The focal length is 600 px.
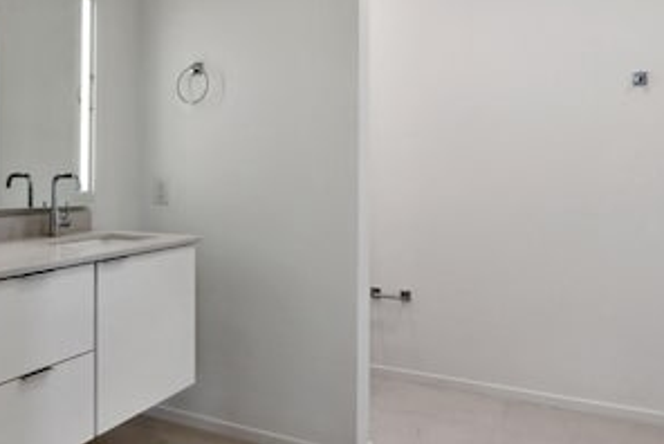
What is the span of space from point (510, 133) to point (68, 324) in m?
2.51

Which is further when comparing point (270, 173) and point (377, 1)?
point (377, 1)

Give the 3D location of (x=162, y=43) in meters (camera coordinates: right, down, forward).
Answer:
(-0.85, -0.89, 2.84)

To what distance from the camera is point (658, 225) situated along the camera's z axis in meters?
3.22

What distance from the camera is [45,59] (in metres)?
2.33

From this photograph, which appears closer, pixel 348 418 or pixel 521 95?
pixel 348 418

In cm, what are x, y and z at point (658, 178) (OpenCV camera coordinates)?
(150, -23, 320)

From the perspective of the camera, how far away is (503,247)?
3488mm

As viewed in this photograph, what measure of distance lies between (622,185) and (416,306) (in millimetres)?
1217

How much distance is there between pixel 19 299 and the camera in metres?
1.62

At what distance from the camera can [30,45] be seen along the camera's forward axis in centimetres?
224

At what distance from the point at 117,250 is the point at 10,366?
56 cm

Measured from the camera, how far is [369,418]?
2.87m

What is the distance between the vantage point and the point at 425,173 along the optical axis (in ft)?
11.8

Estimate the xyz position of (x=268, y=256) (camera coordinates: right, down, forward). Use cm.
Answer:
(-31, 15, 270)

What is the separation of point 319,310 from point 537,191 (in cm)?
146

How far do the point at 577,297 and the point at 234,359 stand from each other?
1.78 meters

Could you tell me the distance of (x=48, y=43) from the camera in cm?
234

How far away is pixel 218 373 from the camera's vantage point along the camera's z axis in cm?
282

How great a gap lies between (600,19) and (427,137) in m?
1.01

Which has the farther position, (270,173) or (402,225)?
(402,225)
